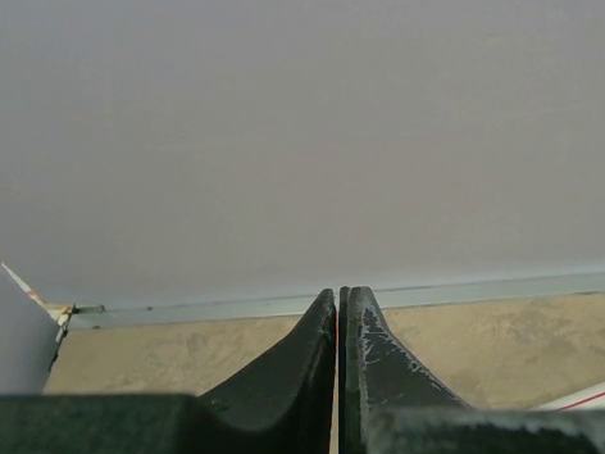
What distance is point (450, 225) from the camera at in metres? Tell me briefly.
Maybe 0.513 m.
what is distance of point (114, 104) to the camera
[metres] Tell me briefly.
0.441 m or so.
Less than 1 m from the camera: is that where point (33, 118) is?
yes
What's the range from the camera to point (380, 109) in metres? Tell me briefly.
Point (380, 109) sits about 0.419 m away.
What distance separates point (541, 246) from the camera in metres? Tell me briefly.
0.527 m, roughly.
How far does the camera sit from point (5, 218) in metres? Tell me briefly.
About 0.560 m.
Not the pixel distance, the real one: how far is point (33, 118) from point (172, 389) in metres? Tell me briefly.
Around 0.282 m, point to point.
